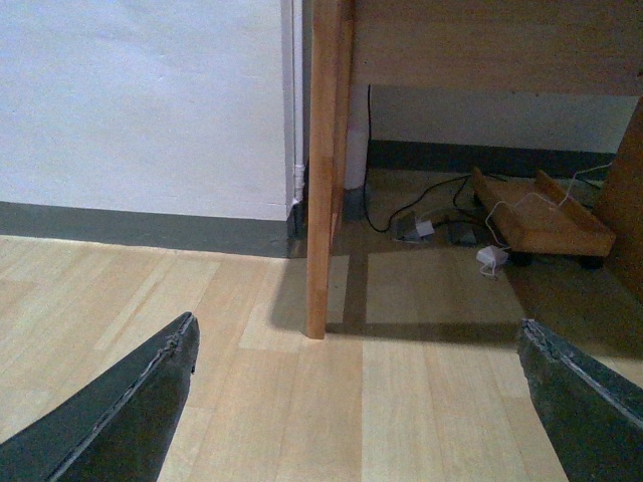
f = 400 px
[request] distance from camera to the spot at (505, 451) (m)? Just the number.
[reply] 0.597
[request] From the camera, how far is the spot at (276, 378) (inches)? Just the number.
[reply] 28.1
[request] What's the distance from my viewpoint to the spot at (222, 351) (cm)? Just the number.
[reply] 76.7
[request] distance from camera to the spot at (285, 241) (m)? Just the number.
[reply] 1.088
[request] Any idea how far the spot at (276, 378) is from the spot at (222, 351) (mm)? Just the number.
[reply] 126
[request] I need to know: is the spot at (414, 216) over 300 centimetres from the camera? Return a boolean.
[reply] false
